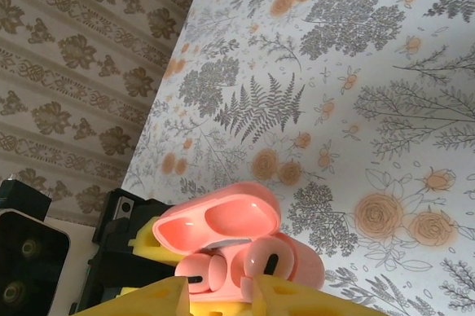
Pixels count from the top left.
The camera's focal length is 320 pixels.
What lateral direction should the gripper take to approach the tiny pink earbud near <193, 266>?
left
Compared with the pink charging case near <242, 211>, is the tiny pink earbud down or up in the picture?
down
